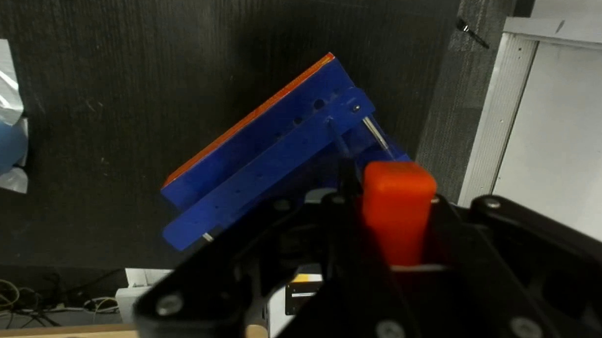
Could you estimate how far the orange handle located at [398, 210] is from the camera?

0.114 m

Who is nearer to the camera, the surface at [504, 178] or the surface at [97, 256]?

the surface at [97, 256]

Estimate how far the surface at [504, 178] lies from the surface at [6, 319] in the physical scene.

1.895 m

From this vantage point, how far off is the surface at [370, 52]?

0.284 m

is the surface at [414, 240] behind the surface at [287, 41] depth-wise
(Y/N)

N

